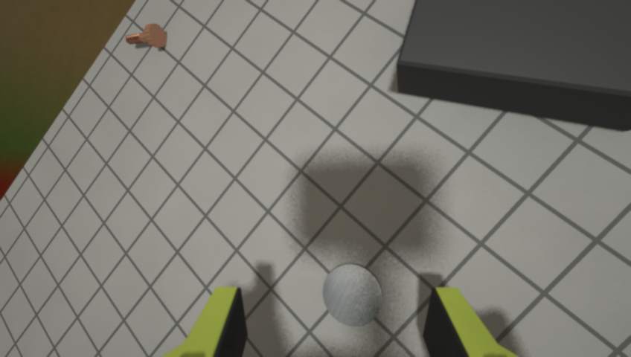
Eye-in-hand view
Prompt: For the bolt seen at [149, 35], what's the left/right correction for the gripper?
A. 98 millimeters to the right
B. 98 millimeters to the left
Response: B.

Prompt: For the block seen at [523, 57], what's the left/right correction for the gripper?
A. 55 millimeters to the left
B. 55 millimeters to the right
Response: B.

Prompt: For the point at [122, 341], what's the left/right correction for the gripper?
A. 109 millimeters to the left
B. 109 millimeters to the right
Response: A.

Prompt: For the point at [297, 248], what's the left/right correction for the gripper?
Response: 15 millimeters to the left.

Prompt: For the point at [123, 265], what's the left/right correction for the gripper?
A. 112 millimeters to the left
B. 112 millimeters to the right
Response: A.

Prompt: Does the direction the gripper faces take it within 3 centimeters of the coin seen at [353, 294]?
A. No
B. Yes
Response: B.

